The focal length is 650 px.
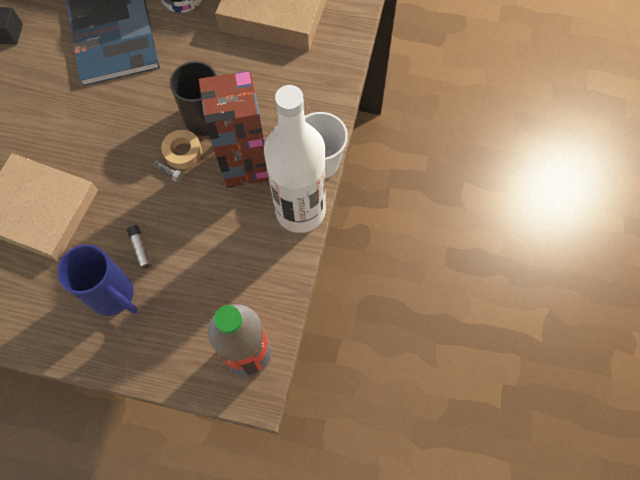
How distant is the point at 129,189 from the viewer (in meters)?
1.003

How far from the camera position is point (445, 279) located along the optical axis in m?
1.591

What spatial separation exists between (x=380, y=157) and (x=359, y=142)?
0.231ft

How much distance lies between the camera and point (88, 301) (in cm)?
86.1

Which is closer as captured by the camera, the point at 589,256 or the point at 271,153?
the point at 271,153

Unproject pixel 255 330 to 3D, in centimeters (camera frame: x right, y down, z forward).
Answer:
(-7.6, 10.6, 76.8)

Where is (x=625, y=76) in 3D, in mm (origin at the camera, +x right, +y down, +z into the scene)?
(838, -448, 1794)

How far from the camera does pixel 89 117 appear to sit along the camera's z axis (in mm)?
1050

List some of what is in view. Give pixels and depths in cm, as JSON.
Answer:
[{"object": "box", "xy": [234, 127], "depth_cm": 84.7}]

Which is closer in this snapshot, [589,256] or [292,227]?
[292,227]

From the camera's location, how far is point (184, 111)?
97.8 cm

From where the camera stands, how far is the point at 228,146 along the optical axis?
88.8cm

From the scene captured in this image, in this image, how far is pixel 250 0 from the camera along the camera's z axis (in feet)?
3.530

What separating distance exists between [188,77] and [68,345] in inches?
16.95

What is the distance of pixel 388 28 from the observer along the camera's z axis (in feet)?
4.705

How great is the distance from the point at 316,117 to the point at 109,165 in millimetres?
334

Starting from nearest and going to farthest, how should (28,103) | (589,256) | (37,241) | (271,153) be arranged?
1. (271,153)
2. (37,241)
3. (28,103)
4. (589,256)

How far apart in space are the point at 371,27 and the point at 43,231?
0.619 meters
